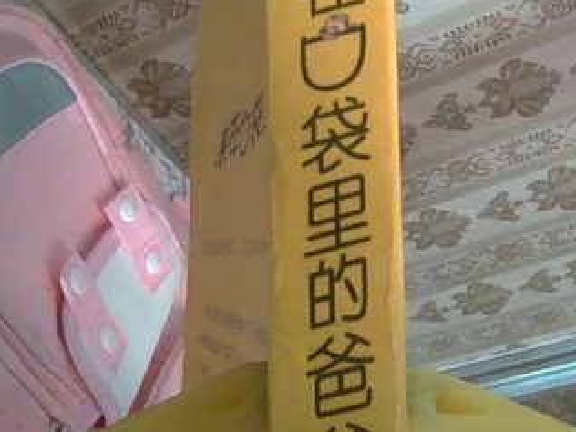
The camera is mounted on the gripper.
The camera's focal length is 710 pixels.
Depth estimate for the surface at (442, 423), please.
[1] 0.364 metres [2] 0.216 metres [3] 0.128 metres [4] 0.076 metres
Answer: [4]
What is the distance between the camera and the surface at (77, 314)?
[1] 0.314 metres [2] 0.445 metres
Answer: [1]
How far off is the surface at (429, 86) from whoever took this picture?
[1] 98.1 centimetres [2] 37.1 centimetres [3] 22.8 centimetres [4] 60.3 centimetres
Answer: [4]
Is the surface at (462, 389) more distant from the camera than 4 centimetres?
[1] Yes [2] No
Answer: [1]
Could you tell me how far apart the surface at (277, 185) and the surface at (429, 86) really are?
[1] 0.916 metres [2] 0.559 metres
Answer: [2]
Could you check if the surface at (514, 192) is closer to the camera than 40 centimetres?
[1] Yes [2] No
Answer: [2]
